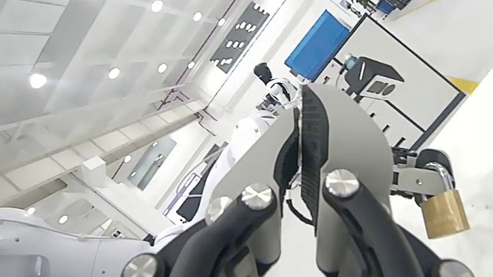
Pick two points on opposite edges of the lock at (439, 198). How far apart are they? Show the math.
Real span ≈ 3.6 cm
Edge pixels: (420, 203), (459, 194)
Span in pixels = √((459 - 420)² + (203 - 194)²) = 40 px
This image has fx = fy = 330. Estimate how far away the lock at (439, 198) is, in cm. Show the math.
Depth = focal length × real span / span in pixels = 330 × 3.6 / 40 = 29.7 cm
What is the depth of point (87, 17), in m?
3.884
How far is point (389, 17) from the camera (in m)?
6.197
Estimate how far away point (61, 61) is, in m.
4.009
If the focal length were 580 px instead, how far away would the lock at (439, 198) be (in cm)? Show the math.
Depth = focal length × real span / span in pixels = 580 × 3.6 / 40 = 52.2 cm
